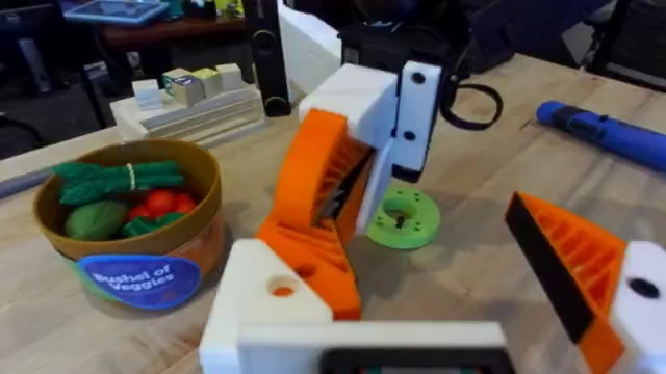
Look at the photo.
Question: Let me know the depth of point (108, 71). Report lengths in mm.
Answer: Point (108, 71) sits about 2649 mm away.

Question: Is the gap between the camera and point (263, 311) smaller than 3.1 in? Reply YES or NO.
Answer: NO

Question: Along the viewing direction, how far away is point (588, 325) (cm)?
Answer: Estimated at 11.2 cm.

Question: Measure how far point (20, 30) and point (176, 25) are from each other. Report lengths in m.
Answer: ~1.769 m

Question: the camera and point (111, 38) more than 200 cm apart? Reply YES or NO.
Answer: NO

